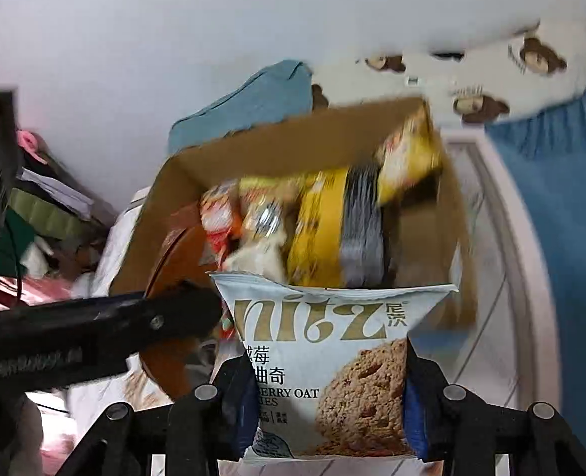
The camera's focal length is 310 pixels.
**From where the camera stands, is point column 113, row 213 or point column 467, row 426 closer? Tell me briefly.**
Looks like point column 467, row 426.

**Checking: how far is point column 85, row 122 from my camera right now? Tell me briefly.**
127.5 cm, roughly.

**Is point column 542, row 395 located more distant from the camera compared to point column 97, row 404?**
no

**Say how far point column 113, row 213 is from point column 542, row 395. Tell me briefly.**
~241.0 cm

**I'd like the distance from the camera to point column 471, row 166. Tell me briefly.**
34.1 cm or so.

